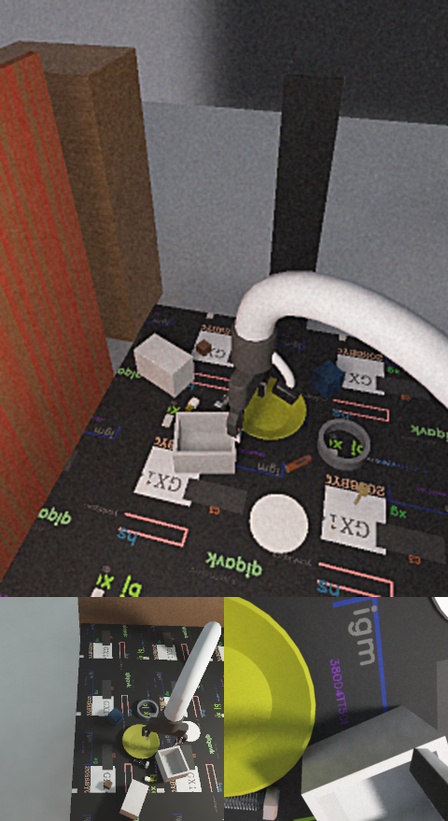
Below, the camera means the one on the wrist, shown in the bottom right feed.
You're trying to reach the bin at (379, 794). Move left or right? right
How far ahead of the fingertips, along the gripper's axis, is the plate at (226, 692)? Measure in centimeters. ~6.6 centimeters
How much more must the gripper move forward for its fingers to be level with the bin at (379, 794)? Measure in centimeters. ~7.0 centimeters
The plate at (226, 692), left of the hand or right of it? left
